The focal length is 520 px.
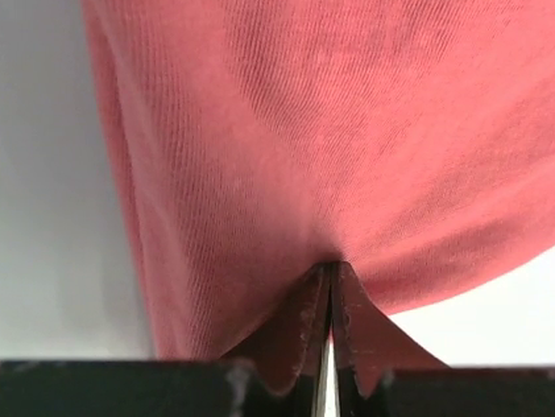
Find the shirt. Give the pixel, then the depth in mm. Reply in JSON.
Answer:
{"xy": [393, 93], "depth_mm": 108}

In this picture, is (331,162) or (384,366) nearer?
(384,366)

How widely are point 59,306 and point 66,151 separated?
0.038 meters

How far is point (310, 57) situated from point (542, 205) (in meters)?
0.121

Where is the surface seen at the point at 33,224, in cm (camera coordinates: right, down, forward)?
(-4.6, 0.3, 10.4)

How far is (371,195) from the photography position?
0.422 ft

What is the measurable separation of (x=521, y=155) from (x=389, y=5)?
0.077 metres

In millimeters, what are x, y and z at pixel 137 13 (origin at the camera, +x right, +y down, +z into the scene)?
(-20, -28, 76)

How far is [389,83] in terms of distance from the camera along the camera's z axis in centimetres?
10.6

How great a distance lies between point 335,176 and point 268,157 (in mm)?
20

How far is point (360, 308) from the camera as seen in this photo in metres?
0.107

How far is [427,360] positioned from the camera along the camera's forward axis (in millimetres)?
80

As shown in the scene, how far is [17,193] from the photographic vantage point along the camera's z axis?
0.099 metres

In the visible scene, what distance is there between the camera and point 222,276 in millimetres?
112

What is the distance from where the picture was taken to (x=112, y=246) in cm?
11.5

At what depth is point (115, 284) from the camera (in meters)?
0.121

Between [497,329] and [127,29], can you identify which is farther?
[497,329]
